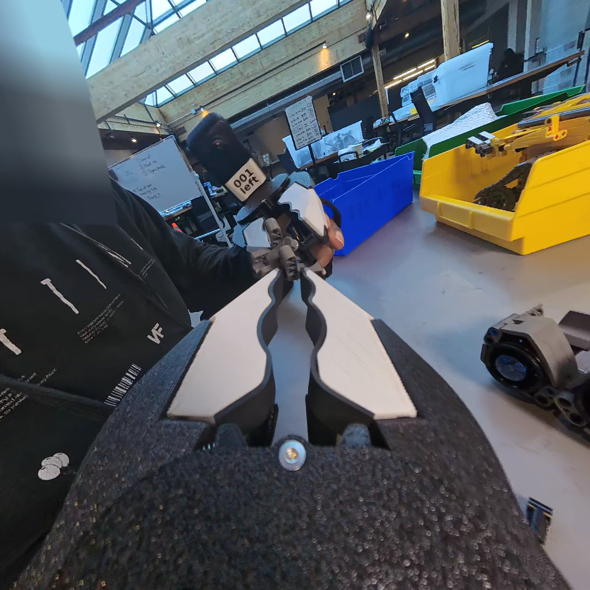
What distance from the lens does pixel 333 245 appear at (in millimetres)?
218

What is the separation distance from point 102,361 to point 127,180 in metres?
3.22

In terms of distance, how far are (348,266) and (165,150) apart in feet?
9.59

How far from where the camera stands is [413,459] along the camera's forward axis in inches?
2.14

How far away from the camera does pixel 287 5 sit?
12.010 ft

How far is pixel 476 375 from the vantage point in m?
0.18

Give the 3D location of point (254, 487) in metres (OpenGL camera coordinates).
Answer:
(-0.008, -0.036, -0.047)

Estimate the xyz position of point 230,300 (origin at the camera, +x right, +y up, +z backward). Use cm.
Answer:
(-10.8, -0.9, -41.2)

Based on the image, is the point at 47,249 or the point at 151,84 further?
the point at 151,84

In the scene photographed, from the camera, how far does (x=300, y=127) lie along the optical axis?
2.06 m

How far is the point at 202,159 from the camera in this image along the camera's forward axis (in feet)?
0.78

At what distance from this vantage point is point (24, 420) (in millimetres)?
148

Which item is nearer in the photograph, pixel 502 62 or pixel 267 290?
pixel 267 290

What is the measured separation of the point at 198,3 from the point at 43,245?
264.60 inches

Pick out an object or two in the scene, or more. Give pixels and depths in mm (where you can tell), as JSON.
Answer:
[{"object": "blue bin", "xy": [367, 198], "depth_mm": 450}, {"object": "grey motor module", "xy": [526, 360], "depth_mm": 144}, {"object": "yellow bin", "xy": [478, 204]}, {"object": "assembly", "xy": [289, 258], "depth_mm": 144}]

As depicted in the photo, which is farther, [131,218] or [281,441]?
[131,218]

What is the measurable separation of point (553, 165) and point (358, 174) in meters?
0.46

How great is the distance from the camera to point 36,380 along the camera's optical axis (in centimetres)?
16.4
